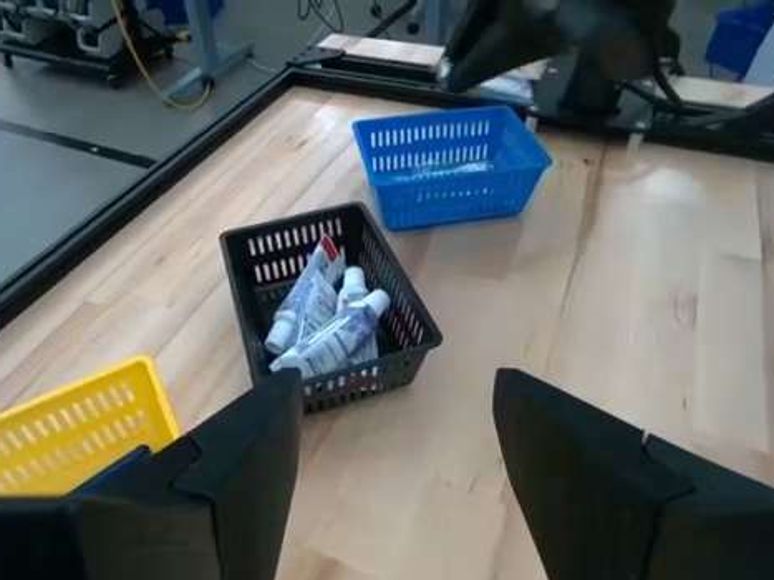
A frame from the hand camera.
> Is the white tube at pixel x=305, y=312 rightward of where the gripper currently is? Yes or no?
no
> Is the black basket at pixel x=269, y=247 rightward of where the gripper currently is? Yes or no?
no
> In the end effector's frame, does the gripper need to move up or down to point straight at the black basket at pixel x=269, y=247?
down
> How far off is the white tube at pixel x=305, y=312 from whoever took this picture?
37.6 centimetres
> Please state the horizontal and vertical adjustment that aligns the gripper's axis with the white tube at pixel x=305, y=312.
left by 4.4 centimetres, down by 7.9 centimetres
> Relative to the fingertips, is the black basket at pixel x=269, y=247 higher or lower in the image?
higher
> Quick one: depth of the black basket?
41.1 centimetres
